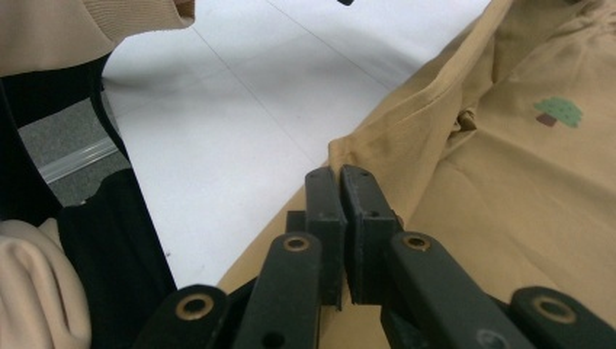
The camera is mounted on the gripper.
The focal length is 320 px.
Question: I'd like to know which is nearer the camera: pixel <599, 23> or pixel <276, 195>. Answer in a sentence.
Answer: From the camera's viewpoint, the closer of pixel <599, 23> and pixel <276, 195> is pixel <276, 195>.

Question: how far away is pixel <164, 197> from the camera in this shot
Tell me briefly.
Answer: Judging by eye, pixel <164, 197> is 0.214 m from the camera.

Question: Are the camera and pixel <82, 298> less than 0.16 m apart? Return a boolean.
Answer: false

Question: Tell me the distance from the viewpoint to pixel <361, 198>. Tell me briefly.
Answer: The camera depth at pixel <361, 198> is 0.086 m.

Question: What's the depth of pixel <79, 199> in this frame? Tell me briefly.
Answer: Pixel <79, 199> appears at a camera distance of 1.014 m.

Question: Is the gap between the camera and pixel <307, 109> smaller than 0.1 m? Return a boolean.
Answer: false

